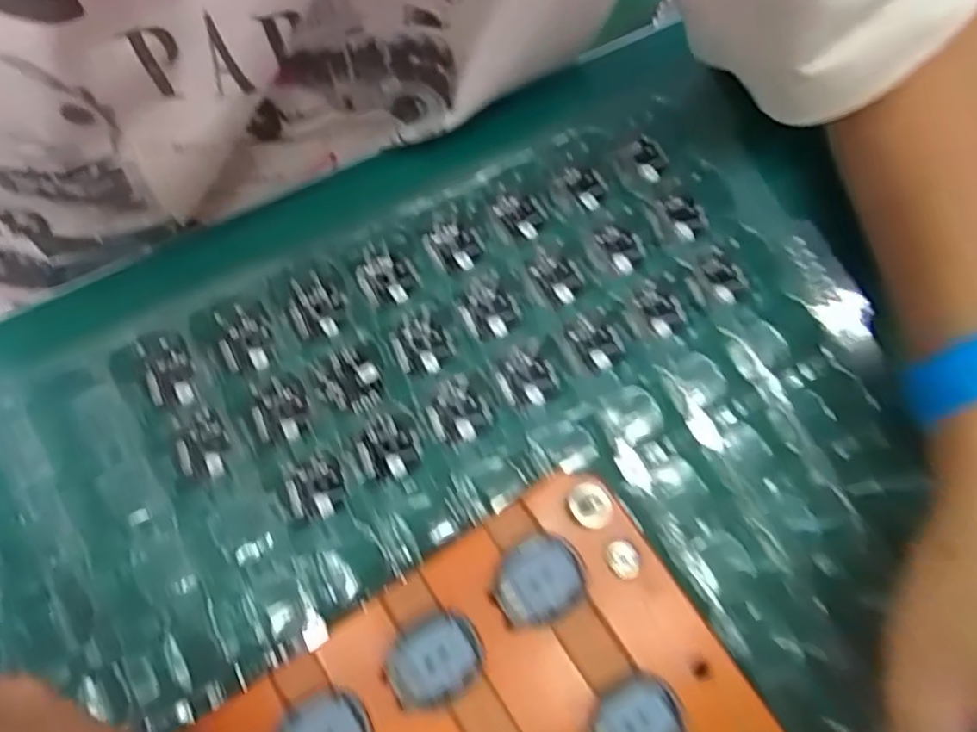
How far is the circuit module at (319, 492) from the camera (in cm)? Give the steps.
Opposite edges: (315, 455), (315, 519)
Physical size ≈ 2.5 cm
Apparent size = 519 - 455 = 64 px
Focal length ≈ 650 px
Depth = focal length · physical size / apparent size = 650 · 2.5 / 64 = 25.4 cm
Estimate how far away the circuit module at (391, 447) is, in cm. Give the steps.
Opposite edges: (385, 413), (385, 480)
Physical size ≈ 2.7 cm
Apparent size = 480 - 413 = 67 px
Depth = focal length · physical size / apparent size = 650 · 2.7 / 67 = 26.2 cm
